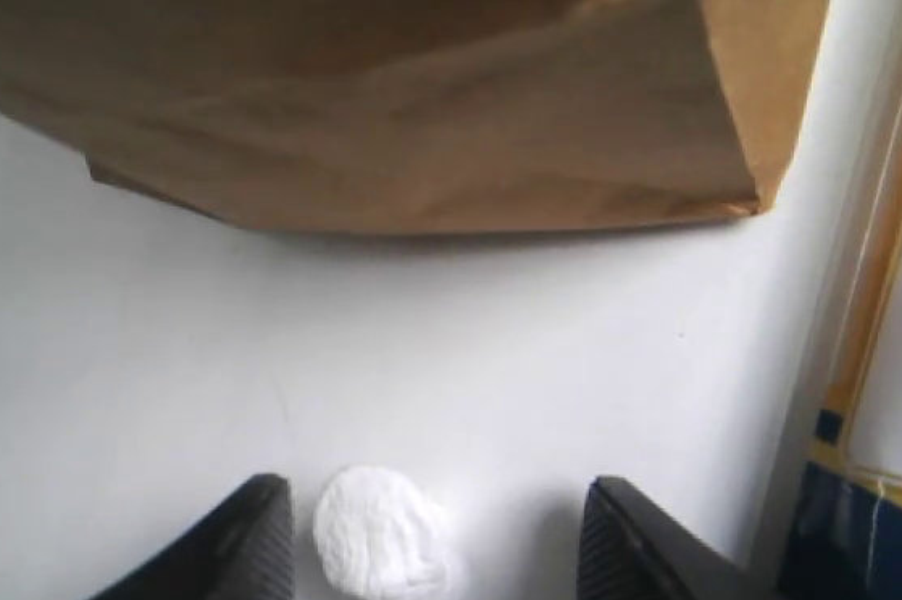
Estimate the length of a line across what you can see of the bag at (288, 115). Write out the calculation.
True span ≈ 10.5 cm
Opposite edges: (8, 115), (801, 115)
Apparent span = 801 − 8 = 793 px
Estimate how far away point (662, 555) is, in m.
0.091
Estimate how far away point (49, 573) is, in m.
0.171
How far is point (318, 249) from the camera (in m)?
0.158
